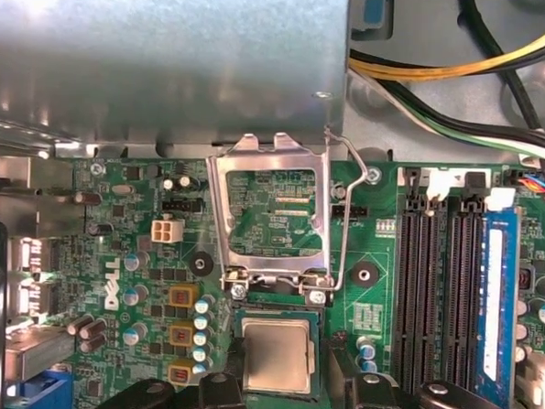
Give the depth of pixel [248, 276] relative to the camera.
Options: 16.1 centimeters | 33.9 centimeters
16.1 centimeters

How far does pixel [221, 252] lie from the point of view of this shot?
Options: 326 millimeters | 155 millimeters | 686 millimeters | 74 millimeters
155 millimeters

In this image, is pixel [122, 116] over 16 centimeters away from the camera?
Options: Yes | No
No

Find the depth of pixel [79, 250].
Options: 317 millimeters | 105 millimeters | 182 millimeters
182 millimeters

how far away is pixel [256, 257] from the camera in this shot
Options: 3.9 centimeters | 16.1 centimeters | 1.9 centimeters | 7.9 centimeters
16.1 centimeters

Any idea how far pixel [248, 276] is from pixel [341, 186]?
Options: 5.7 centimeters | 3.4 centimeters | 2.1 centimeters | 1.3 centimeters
5.7 centimeters

